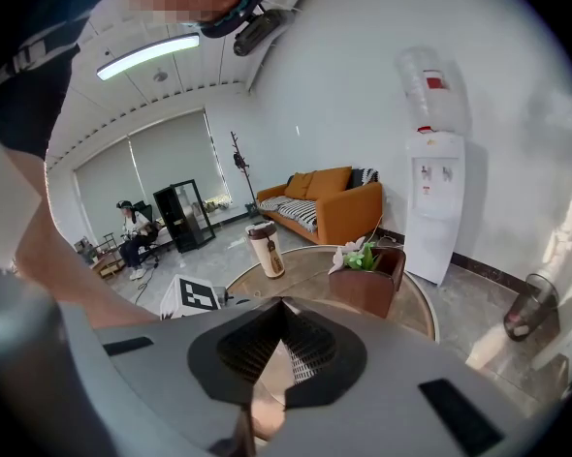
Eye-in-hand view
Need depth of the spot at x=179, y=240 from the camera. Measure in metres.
About 2.09 metres.
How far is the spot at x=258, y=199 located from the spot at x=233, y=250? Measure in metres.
About 0.94 metres.
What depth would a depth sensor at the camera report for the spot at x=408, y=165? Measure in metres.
About 0.62 metres.
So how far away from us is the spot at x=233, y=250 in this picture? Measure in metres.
About 1.86 metres.
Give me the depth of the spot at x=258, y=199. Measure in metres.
About 2.35 metres.
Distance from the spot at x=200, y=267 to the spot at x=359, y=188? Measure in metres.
About 1.91 metres.
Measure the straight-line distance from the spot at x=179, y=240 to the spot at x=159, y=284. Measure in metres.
About 0.84 metres.
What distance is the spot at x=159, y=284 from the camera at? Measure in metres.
About 1.44 metres.
